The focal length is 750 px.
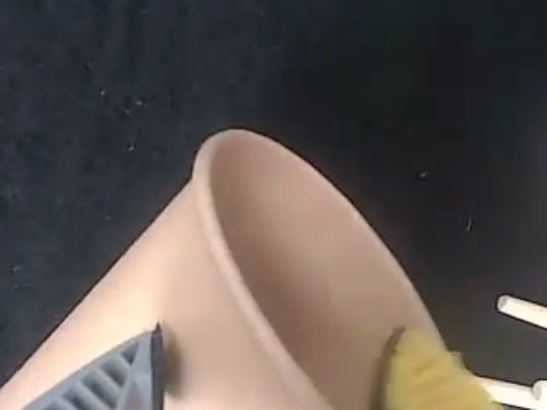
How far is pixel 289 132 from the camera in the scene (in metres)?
0.16

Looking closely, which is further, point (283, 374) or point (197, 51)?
point (197, 51)

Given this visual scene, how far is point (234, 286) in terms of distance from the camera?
107mm

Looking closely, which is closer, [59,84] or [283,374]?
[283,374]

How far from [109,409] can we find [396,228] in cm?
9.0

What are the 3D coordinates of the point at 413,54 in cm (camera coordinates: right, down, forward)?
(2.9, -3.1, 16.0)

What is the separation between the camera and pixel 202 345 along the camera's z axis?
0.11m

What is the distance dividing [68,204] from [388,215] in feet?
0.24

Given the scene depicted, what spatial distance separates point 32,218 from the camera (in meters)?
0.17

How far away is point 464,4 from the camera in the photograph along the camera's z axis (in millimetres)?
157

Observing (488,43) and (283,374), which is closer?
(283,374)

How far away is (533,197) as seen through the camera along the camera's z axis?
17.3 cm

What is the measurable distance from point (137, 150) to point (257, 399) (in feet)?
0.24

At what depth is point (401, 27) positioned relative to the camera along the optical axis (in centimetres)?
15.7

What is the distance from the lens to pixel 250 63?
15.8cm

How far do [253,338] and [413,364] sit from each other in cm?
3.1

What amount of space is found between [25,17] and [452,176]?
0.318 ft

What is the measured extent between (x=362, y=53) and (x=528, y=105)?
3.8cm

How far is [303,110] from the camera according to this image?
0.16 metres

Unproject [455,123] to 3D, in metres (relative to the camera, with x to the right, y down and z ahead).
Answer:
(0.039, -0.018, 0.166)

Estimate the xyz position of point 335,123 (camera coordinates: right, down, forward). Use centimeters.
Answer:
(1.3, -1.8, 16.4)
